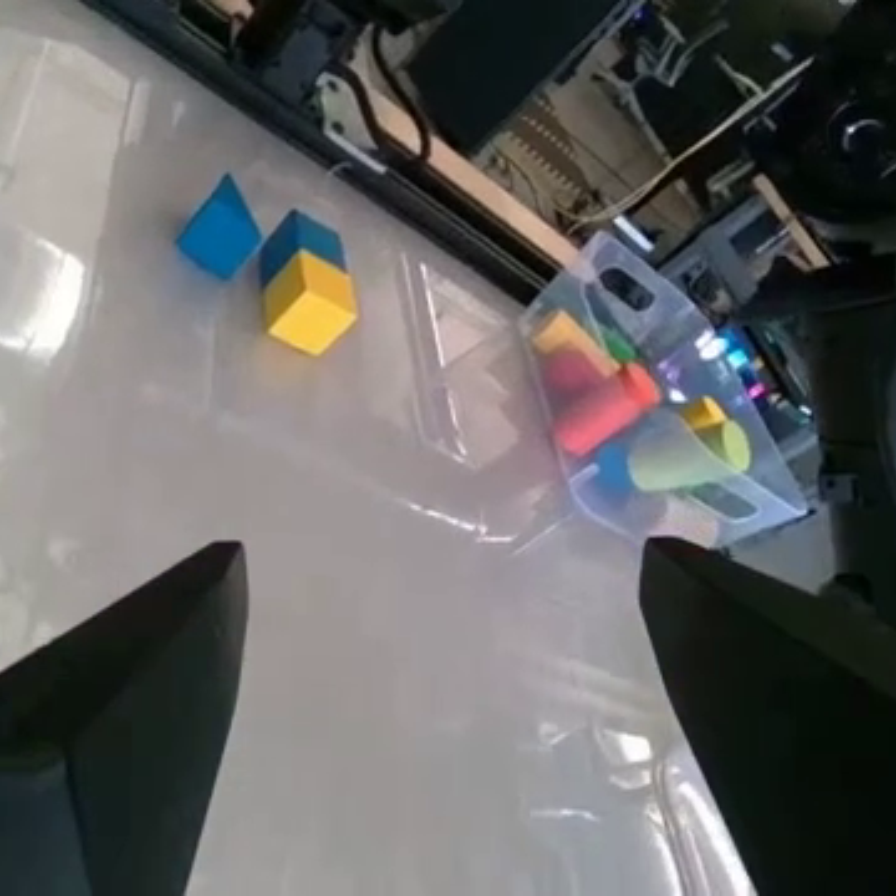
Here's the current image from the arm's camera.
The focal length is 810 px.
Would it be wrong to say the yellow block located at (312, 312) is in the right half of the picture? Return JSON.
Answer:
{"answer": "yes"}
To find the yellow block located at (312, 312) in a copy of this photo flipped top-to-bottom, should you look on the right or left? Return JSON.
Answer:
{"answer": "left"}
